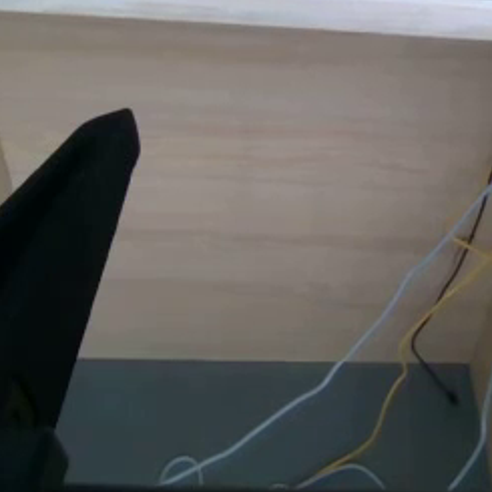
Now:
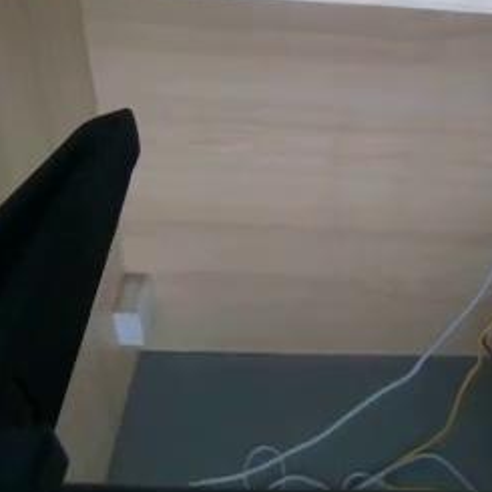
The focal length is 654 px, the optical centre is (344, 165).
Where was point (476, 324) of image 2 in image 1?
[397, 331]
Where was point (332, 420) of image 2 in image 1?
[253, 429]
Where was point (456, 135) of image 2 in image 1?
[364, 138]
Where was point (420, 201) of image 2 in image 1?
[334, 206]
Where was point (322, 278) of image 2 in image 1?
[241, 283]
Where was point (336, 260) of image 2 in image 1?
[253, 265]
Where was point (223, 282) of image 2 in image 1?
[140, 287]
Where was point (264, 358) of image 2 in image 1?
[189, 364]
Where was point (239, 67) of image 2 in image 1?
[129, 68]
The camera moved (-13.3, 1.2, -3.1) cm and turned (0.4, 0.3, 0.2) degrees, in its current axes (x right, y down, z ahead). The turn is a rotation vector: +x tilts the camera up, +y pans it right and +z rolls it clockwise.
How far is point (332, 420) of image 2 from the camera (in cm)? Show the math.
Same point in image 1: (253, 429)
Lens distortion: small
With the camera's turn undone = (253, 429) rotated by (-0.4, -0.3, -0.2) degrees = (250, 435)
Shift in x = 250 − 332 = -82 px
Pixels from centre = 250 − 344 = -94 px
Depth = (focal length × move right − pixels from centre × move ahead) / shift = (654 × (-13.3) − (-94) × (-3.1)) / (-82) = (-8698.2 − 291.4) / (-82) = -8989.6 / (-82) = 109.6 cm
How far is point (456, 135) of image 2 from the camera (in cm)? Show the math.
Same point in image 1: (364, 138)
Lens distortion: small
With the camera's turn undone = (364, 138) rotated by (-0.4, -0.3, -0.2) degrees = (360, 143)
Shift in x = 360 − 456 = -96 px
Pixels from centre = 360 − 344 = 16 px
Depth = (focal length × move right − pixels from centre × move ahead) / shift = (654 × (-13.3) − 16 × (-3.1)) / (-96) = (-8698.2 − (-49.6)) / (-96) = -8648.6 / (-96) = 90.1 cm
